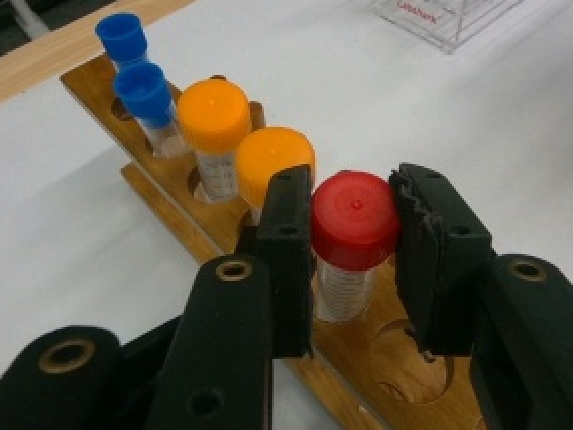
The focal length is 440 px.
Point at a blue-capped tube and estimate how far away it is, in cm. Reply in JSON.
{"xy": [142, 89], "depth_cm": 14.2}
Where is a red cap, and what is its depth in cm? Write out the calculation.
Position in the image: (356, 217)
Opposite edges: (355, 172), (355, 269)
Size in the image = 269 - 172 = 97 px
Actual size ≈ 1.9 cm
Distance from the camera = focal length · actual size / size in the image = 440 · 1.9 / 97 = 8.6 cm
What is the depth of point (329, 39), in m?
0.348
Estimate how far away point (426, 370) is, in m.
0.120
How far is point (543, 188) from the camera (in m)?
0.252
